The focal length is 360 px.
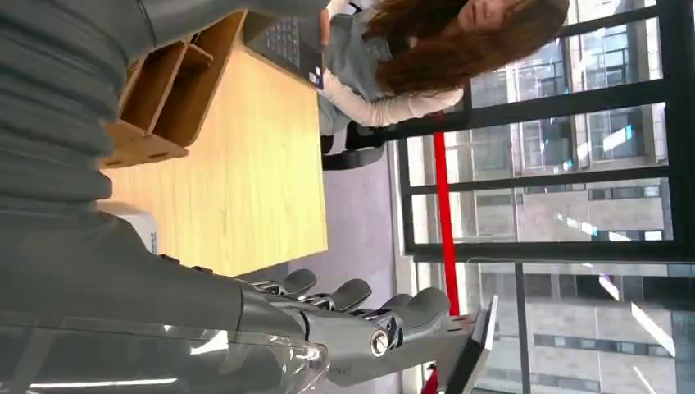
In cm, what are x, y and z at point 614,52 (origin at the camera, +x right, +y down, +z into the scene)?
(186.4, -102.3, 245.7)

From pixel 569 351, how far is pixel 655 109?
186.1 cm

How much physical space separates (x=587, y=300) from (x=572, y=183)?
2.936ft

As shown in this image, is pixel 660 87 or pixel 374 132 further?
pixel 660 87

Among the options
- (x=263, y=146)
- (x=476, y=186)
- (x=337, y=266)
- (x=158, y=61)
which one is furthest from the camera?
(x=476, y=186)

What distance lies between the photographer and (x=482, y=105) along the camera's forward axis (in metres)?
2.886

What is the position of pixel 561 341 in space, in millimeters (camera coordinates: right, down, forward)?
(1670, 1106, 2745)

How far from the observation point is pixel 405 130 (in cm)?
119.0

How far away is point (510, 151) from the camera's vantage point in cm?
287.2

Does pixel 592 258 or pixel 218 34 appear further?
pixel 592 258

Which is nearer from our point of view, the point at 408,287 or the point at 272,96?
the point at 272,96

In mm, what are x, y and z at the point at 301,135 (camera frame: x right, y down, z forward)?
(-92, -126, 698)

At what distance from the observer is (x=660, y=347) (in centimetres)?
246.2

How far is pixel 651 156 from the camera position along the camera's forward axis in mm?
2422

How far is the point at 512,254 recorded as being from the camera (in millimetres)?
2862

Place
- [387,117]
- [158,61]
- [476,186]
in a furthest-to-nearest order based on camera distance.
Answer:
[476,186]
[387,117]
[158,61]

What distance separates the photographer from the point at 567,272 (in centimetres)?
272.3

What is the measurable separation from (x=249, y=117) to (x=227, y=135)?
6.2 cm

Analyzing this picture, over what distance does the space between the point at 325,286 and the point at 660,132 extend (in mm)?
2473

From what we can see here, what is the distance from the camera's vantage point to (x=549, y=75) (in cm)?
265.0

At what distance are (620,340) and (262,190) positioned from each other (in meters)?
3.088

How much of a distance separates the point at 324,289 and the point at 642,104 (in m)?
2.490

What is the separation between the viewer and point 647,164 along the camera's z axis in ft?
8.007
